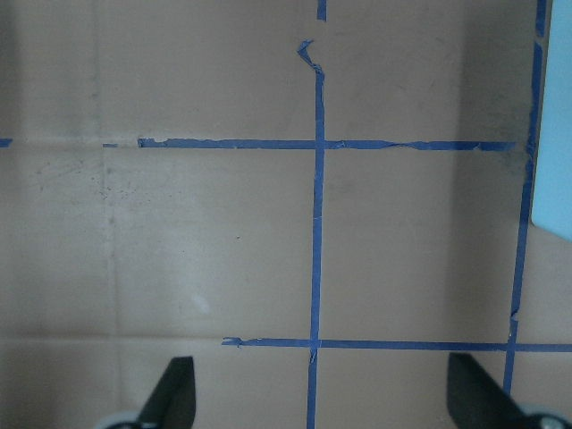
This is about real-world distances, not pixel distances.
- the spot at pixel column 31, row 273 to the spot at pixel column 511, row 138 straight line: 58.8 centimetres.
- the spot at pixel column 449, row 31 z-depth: 44.9 centimetres.
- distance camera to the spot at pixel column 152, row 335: 51.0 centimetres.
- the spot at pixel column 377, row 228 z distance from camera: 48.3 centimetres.
